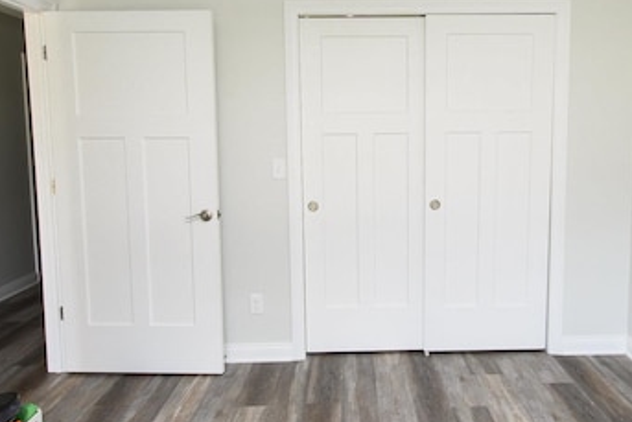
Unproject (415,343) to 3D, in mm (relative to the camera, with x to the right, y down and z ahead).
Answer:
(613, 781, 2774)

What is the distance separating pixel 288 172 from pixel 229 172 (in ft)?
1.09

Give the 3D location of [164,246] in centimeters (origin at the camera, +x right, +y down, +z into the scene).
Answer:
(-79, 17, 263)

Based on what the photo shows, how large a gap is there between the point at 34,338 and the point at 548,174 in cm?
344

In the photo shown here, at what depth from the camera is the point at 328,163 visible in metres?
2.63

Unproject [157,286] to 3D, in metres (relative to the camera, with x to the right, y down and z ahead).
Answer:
(-0.84, 0.40, 2.68)

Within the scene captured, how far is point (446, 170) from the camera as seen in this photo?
2.55m

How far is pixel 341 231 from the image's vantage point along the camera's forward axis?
2.69m

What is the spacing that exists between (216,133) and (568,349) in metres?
2.37

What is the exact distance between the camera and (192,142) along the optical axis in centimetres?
252

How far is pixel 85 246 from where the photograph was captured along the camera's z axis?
2699 mm

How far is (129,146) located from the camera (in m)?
2.57

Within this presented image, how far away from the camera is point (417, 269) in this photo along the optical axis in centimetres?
270

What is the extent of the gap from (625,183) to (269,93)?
209 cm

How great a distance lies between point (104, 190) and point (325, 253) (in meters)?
1.24

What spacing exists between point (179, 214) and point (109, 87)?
75cm

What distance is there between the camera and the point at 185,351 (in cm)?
271

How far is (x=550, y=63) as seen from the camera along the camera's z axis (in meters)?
2.39
